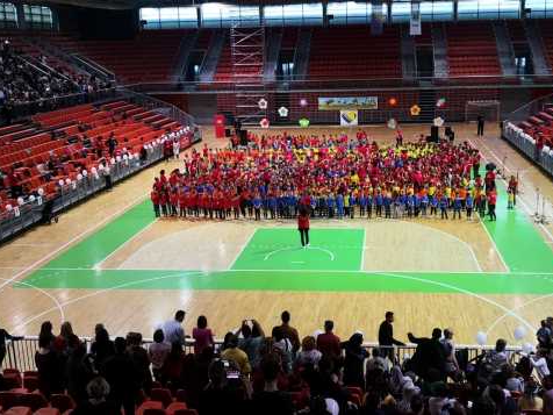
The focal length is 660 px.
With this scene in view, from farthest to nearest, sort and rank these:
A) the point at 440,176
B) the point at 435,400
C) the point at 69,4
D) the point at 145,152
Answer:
1. the point at 69,4
2. the point at 145,152
3. the point at 440,176
4. the point at 435,400

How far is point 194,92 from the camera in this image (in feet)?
175

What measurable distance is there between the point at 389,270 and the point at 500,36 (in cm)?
4072

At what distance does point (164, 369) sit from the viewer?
1005 centimetres

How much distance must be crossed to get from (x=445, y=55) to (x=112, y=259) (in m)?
38.9

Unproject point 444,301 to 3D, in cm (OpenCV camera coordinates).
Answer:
(442, 248, 1704)

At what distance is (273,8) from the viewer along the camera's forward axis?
2320 inches

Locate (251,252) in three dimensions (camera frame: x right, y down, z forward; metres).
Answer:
(-0.82, 1.51, 22.01)

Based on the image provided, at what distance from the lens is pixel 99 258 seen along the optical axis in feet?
72.7

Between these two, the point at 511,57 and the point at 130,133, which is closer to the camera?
the point at 130,133

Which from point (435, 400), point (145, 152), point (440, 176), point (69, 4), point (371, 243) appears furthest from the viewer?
point (69, 4)

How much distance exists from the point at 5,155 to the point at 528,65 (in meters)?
39.3

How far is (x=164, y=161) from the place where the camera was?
39.2m

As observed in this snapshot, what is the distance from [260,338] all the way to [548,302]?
31.3 feet

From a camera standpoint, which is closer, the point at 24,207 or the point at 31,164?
the point at 24,207

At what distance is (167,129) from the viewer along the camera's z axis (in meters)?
44.3

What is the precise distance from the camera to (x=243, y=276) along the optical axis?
1976 centimetres

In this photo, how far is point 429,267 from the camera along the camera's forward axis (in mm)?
19746

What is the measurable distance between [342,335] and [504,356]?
18.7 ft

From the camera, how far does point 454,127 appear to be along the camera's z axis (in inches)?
1945

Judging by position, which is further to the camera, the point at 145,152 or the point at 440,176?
the point at 145,152

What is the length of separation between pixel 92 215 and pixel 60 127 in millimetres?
11824

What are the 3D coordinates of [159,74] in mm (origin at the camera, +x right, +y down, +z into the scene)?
(-9766, -11129, 56076)
